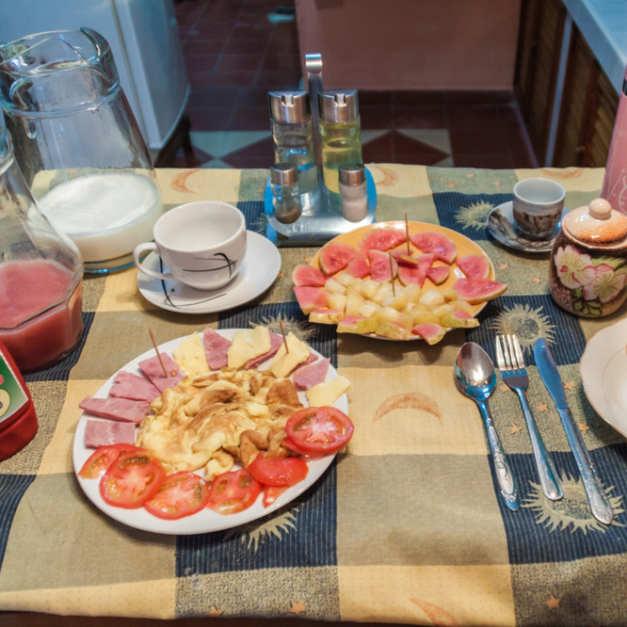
the clear glass pitcher at pixel x=78, y=143 - width	14 cm
the white oval plate at pixel x=204, y=515 breadth	20 cm
the clear glass pitcher at pixel x=78, y=143 length	28 cm
nearer to lens (the clear glass pitcher at pixel x=78, y=143 / the white oval plate at pixel x=204, y=515)	The white oval plate
